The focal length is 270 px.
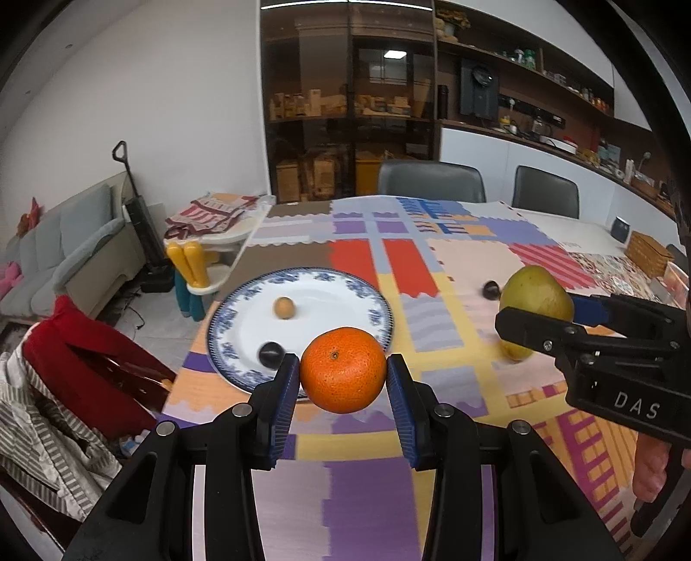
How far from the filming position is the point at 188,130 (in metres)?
1.23

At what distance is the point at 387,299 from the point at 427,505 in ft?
0.83

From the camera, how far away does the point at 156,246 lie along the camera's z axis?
4.945 ft

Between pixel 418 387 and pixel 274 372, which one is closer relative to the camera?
pixel 418 387

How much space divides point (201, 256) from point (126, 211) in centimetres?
96.7

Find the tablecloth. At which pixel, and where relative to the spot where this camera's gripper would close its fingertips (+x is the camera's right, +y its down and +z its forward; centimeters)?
(440, 259), offset (16.9, -9.4, 30.2)

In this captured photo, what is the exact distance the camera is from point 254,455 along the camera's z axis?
0.06 metres

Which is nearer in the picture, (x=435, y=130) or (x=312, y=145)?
(x=435, y=130)

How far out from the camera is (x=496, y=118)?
3.854 feet

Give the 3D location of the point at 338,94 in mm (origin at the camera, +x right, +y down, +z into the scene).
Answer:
(-18, -979, 1040)

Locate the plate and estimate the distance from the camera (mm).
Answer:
(328, 302), 340 mm

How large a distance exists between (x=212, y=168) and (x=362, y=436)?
1.74 meters

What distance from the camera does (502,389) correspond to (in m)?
0.23

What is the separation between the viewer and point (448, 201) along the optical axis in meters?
0.70

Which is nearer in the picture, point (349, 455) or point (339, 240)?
point (349, 455)

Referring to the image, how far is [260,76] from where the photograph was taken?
875 millimetres

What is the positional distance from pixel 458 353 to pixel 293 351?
0.18 m

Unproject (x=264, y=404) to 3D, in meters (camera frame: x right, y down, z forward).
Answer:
(-0.026, 0.036, 0.080)

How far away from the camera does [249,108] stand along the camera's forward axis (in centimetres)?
121.1
